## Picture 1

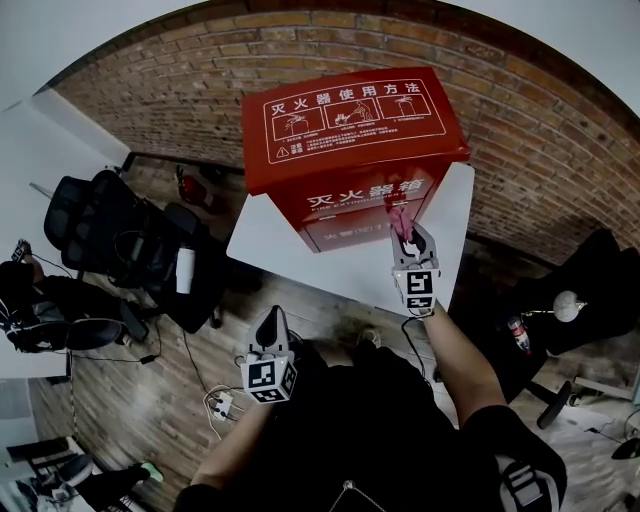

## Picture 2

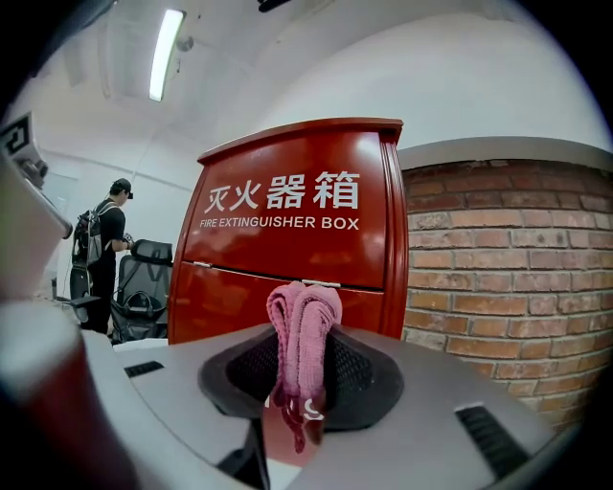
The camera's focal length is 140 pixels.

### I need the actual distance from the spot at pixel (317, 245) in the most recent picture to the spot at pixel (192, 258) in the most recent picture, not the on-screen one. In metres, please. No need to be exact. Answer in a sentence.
I'd say 0.19 m.

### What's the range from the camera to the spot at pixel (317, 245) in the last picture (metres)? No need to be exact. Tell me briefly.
Depth: 0.14 m.

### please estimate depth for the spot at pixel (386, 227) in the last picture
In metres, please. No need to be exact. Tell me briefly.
0.13 m or so.

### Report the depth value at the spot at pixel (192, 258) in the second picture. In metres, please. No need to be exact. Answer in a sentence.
It's 0.19 m away.

